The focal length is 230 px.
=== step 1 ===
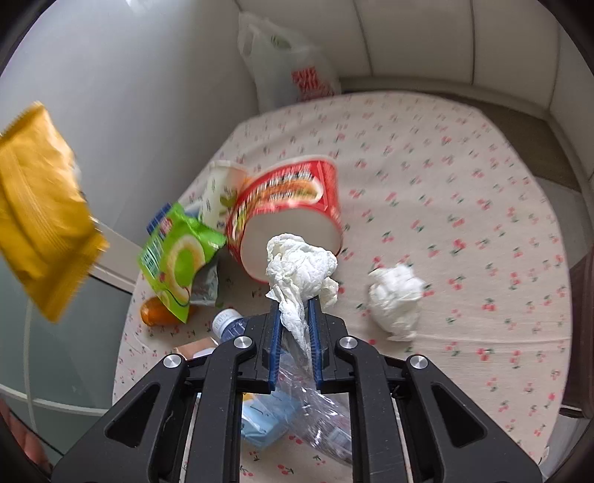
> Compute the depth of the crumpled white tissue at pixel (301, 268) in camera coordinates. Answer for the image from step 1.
4.8 inches
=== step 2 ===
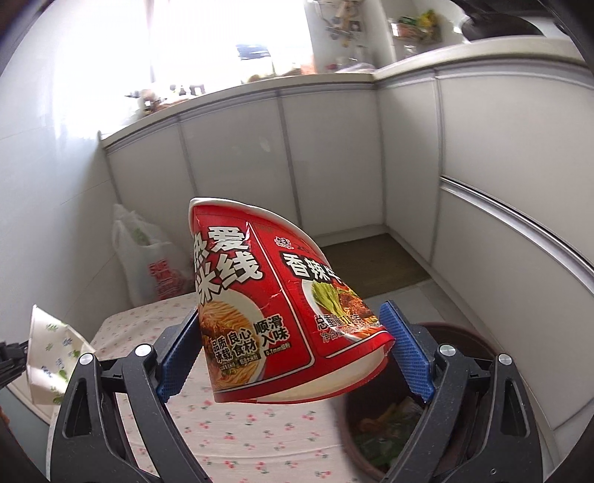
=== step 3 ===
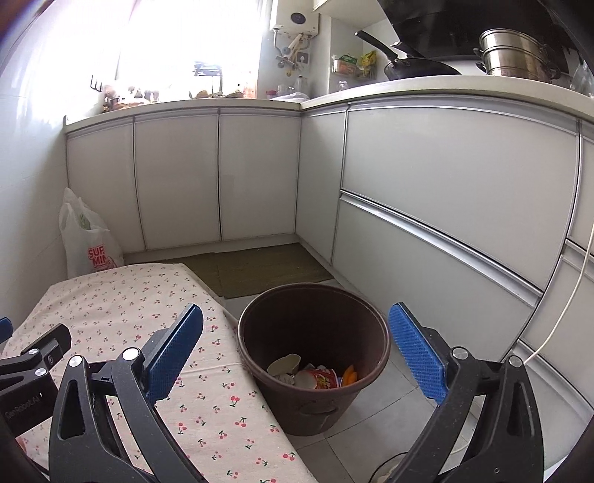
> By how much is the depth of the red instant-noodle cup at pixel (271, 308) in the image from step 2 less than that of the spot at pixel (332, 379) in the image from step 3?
13.7 inches
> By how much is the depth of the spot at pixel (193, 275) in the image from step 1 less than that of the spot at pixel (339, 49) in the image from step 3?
34.7 inches
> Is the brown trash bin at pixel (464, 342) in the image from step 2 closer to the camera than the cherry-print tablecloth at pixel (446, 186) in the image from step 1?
Nope
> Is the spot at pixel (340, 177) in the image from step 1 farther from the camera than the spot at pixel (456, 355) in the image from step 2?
Yep
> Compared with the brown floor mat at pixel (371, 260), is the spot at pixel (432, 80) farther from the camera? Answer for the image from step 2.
Nope
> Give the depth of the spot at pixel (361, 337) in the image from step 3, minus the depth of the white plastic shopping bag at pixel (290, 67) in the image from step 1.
-5.1 inches
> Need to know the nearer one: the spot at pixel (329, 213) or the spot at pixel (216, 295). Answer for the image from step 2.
The spot at pixel (216, 295)
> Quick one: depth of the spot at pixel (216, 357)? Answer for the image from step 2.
3.0 inches
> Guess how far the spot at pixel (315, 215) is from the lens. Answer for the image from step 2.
38.5 inches
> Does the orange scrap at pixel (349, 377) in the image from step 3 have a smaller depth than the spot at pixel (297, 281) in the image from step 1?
Nope
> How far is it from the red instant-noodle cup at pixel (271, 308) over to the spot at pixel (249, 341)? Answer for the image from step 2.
0.6 inches
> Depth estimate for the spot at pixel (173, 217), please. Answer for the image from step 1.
9.1 inches
